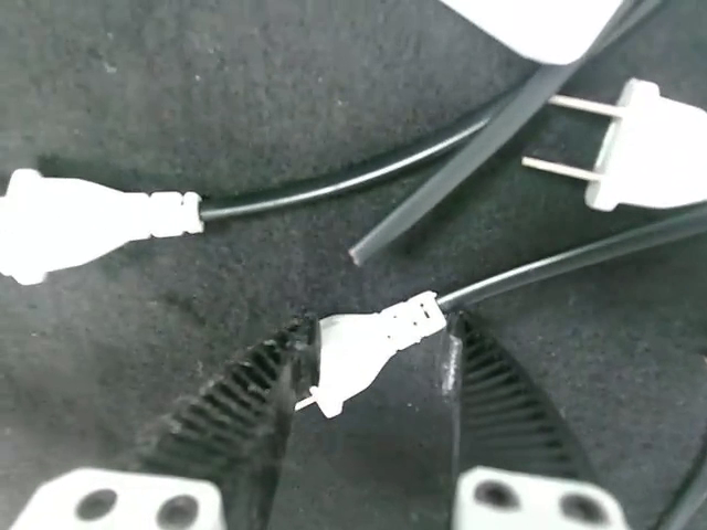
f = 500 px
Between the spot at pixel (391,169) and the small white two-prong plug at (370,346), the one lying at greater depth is the small white two-prong plug at (370,346).
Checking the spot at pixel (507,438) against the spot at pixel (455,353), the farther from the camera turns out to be the spot at pixel (455,353).
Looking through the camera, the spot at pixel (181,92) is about 97mm away.
